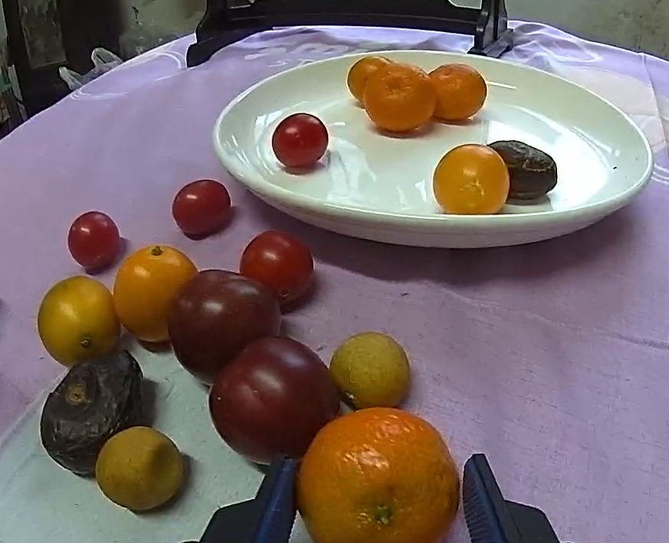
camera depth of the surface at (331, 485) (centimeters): 10
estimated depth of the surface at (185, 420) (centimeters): 16
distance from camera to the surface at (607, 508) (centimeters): 11
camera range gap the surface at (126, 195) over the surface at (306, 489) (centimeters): 18
